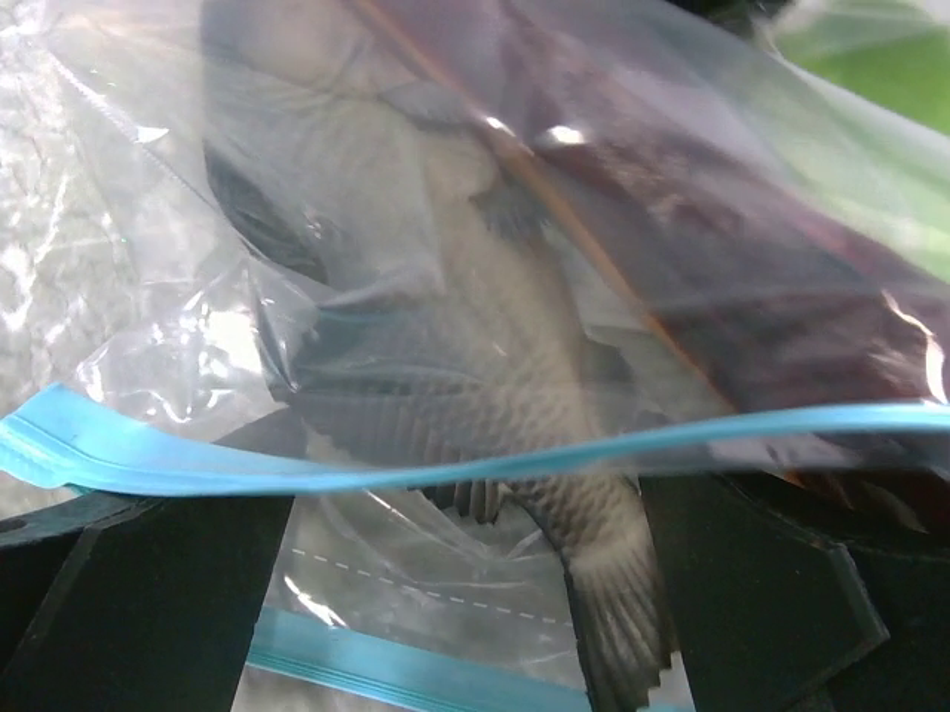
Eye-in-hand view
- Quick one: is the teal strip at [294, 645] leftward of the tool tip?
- yep
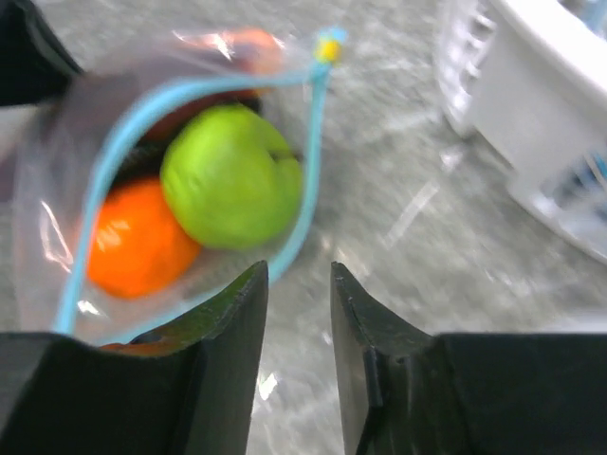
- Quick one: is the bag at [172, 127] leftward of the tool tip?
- yep
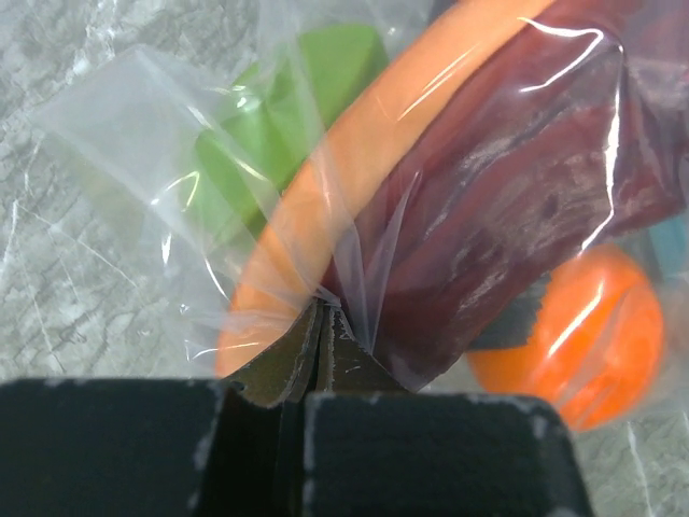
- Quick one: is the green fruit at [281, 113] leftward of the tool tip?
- yep
